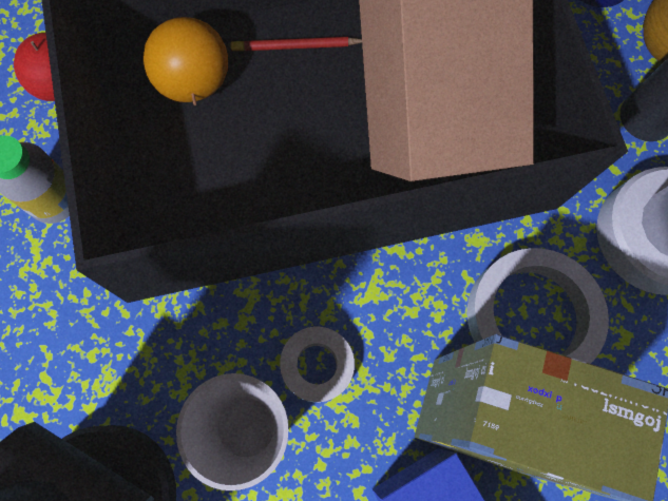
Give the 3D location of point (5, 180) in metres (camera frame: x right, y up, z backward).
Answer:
(-0.247, 0.052, -0.442)

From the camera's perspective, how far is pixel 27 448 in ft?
1.128

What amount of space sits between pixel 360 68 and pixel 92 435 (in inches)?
15.37

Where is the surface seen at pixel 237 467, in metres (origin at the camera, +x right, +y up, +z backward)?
(-0.069, -0.155, -0.430)

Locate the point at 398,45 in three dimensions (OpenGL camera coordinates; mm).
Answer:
(39, 126, -376)

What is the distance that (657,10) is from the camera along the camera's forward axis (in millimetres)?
544

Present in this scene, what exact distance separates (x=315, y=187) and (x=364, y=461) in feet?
0.761

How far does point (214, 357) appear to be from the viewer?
495 mm

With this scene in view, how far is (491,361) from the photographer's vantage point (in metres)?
0.339

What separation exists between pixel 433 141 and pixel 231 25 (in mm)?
286

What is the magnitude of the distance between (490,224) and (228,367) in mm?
255

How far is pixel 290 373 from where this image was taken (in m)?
0.476

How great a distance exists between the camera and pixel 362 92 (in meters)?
0.561

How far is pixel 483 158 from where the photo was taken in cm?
39.9

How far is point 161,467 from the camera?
17.35 inches

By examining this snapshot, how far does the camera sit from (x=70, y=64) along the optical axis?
1.507ft
